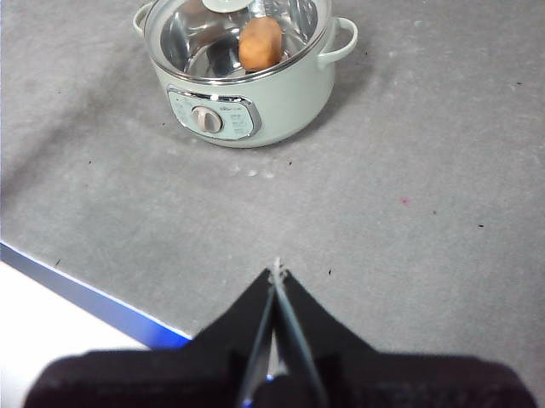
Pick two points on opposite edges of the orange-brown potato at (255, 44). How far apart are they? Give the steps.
Actual size ≈ 5.8 cm
Edges: (238, 44), (281, 44)
Apparent size = 281 − 238 = 43 px
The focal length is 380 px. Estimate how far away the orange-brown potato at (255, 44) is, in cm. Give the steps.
Depth = focal length × actual size ÷ apparent size = 380 × 5.8 ÷ 43 = 51.3 cm
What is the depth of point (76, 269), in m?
0.48
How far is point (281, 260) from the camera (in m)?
0.46
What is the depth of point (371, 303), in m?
0.42
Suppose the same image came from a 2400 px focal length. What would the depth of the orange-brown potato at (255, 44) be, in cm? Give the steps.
Depth = focal length × actual size ÷ apparent size = 2400 × 5.8 ÷ 43 = 323.7 cm
